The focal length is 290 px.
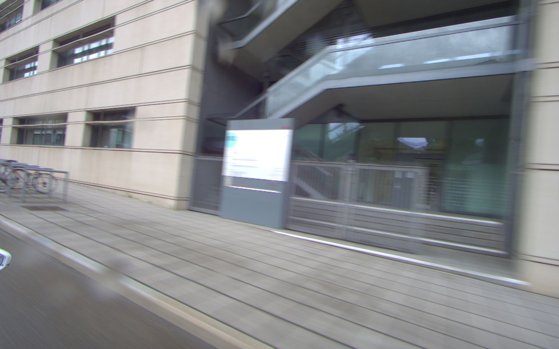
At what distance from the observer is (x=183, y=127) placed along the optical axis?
10.3 meters

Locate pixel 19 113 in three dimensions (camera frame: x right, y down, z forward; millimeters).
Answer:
(-16798, -4236, 18463)

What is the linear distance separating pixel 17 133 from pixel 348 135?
70.7 feet

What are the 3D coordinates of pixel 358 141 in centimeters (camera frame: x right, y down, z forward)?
(380, -192, 1397)

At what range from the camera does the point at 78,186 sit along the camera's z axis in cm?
1329

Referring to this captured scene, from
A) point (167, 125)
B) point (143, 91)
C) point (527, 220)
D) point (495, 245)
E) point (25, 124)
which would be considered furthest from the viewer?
point (25, 124)

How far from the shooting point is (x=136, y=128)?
11.7 m

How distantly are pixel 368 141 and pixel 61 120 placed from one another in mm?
16952

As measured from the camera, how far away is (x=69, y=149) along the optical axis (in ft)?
48.0

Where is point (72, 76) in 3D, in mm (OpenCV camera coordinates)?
(-10852, -5305, 14970)

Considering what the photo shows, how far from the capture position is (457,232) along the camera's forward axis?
837cm

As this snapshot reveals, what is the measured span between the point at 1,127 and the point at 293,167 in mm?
23268

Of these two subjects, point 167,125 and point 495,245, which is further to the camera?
point 167,125

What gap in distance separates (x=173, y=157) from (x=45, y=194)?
169 inches

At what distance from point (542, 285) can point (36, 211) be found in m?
10.7

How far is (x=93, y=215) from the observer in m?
7.25

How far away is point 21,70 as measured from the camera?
70.4 feet

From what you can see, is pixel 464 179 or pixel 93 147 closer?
pixel 464 179

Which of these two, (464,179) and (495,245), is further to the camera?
(464,179)

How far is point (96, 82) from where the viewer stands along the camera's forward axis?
1366cm

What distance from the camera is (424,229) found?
347 inches

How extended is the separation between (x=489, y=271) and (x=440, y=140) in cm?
826

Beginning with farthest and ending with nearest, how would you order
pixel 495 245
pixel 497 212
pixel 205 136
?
pixel 205 136 > pixel 497 212 > pixel 495 245
